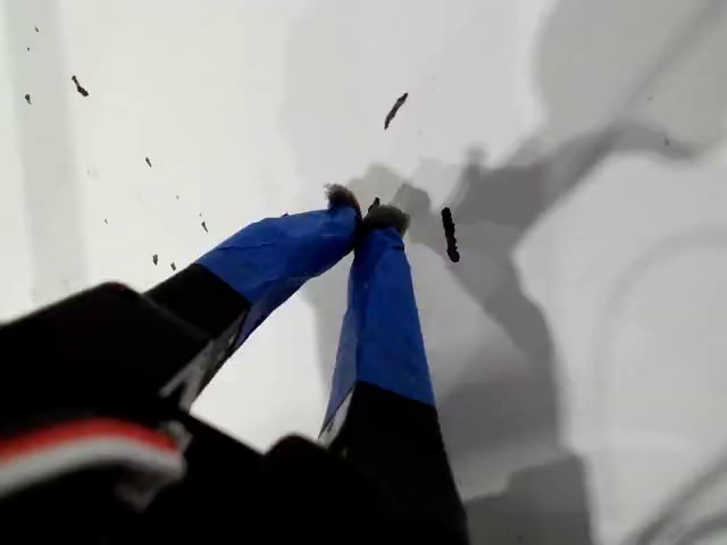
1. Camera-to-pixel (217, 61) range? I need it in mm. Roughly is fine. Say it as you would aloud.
one hundred eighty-one millimetres
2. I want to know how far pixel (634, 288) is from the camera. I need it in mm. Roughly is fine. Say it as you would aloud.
one hundred forty millimetres
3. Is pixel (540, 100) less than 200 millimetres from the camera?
yes
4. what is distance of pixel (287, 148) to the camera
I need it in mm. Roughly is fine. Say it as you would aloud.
one hundred seventy-four millimetres
